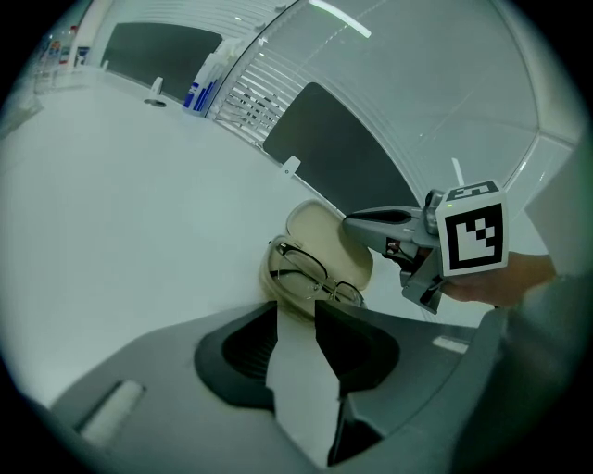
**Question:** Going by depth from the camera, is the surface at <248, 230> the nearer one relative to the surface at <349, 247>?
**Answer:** yes

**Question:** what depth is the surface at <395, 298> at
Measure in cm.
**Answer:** The surface at <395, 298> sits about 34.8 cm away.

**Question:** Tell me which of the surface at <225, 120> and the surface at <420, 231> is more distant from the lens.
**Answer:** That's the surface at <225, 120>.

